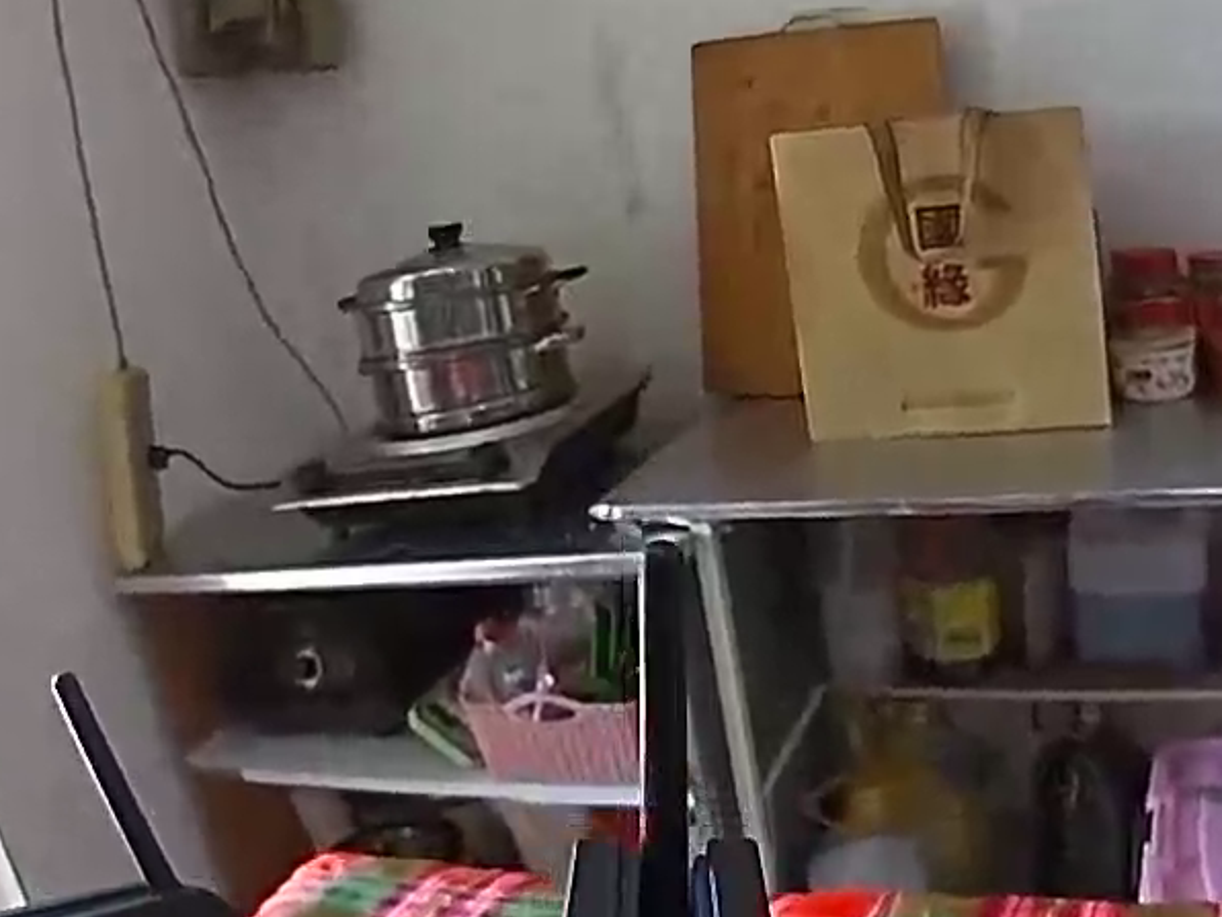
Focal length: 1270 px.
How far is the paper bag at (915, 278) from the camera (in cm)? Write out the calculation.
True size ≈ 30.4 cm
Endpoints: (791, 289), (1097, 263)
Apparent size = √((1097 − 791)² + (289 − 263)²) = 307 px
Distance = focal length × true size / apparent size = 1270 × 30.4 / 307 = 125.8 cm
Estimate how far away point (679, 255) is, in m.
1.552
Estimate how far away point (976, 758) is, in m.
1.525
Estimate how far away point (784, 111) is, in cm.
140.9
